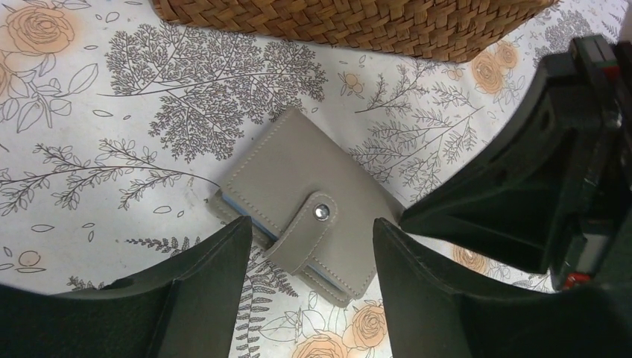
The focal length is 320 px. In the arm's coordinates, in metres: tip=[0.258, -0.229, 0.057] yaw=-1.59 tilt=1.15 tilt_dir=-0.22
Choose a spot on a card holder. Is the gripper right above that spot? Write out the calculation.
Card holder: pixel (312, 201)
Spot straight below the gripper: (293, 227)
Error right in the image ≈ 0.010 m
Error up in the image ≈ 0.015 m
Image right, in the arm's axes = (cos(yaw), sin(yaw)) = (cos(-1.59), sin(-1.59)) = (-0.019, -1.000)
Image up, in the arm's axes = (-sin(yaw), cos(yaw)) = (1.000, -0.019)
Move = error right × image right + error up × image up = 0.010 × (-0.019, -1.000) + 0.015 × (1.000, -0.019) = (0.015, -0.010) m
New position = tip + move = (0.258, -0.229) + (0.015, -0.010) = (0.273, -0.239) m
Length of the move = √(0.015² + (-0.010)²) = 0.018 m
Lined up (within 0.02 m)? 0.018 < 0.02, so yes
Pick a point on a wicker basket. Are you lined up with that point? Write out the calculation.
Wicker basket: pixel (442, 30)
Spot straight below the gripper: (293, 227)
Error right in the image ≈ 0.099 m
Error up in the image ≈ 0.141 m
Image right, in the arm's axes = (cos(yaw), sin(yaw)) = (cos(-1.59), sin(-1.59)) = (-0.019, -1.000)
Image up, in the arm's axes = (-sin(yaw), cos(yaw)) = (1.000, -0.019)
Move = error right × image right + error up × image up = 0.099 × (-0.019, -1.000) + 0.141 × (1.000, -0.019) = (0.139, -0.102) m
New position = tip + move = (0.258, -0.229) + (0.139, -0.102) = (0.397, -0.331) m
Length of the move = √(0.139² + (-0.102)²) = 0.172 m
Lined up (within 0.02 m)? 0.172 ≥ 0.02, so no
